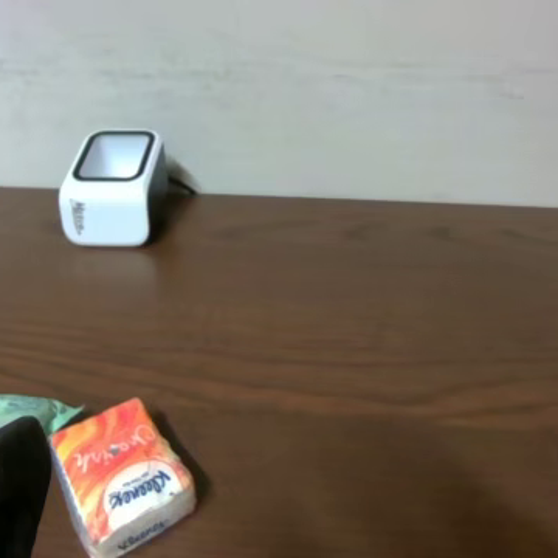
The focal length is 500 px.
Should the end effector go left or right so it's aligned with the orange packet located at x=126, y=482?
left

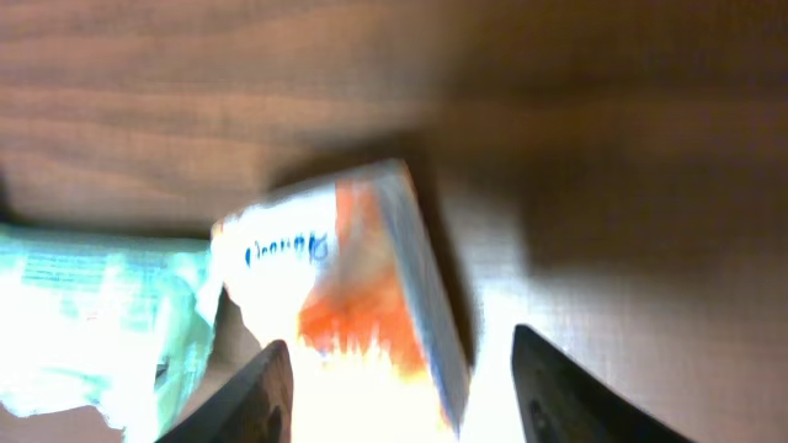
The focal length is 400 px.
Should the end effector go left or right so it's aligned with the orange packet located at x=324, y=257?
left

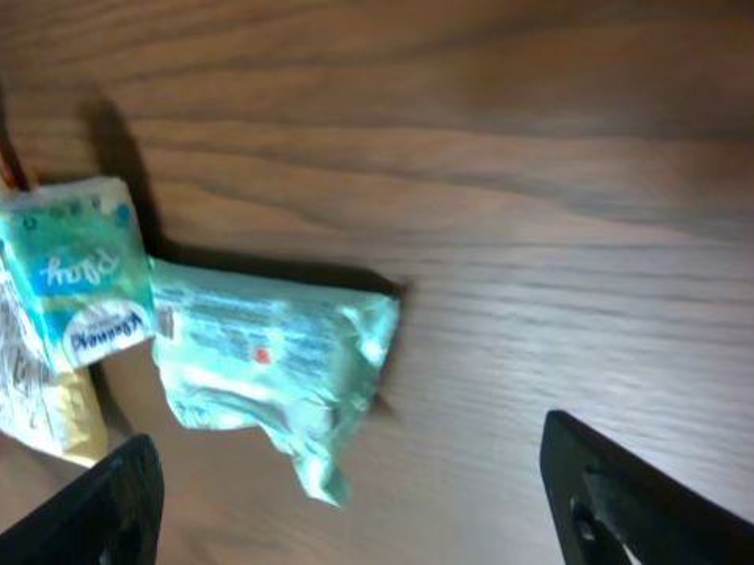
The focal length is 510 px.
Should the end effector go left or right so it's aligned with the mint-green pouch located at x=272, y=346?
left

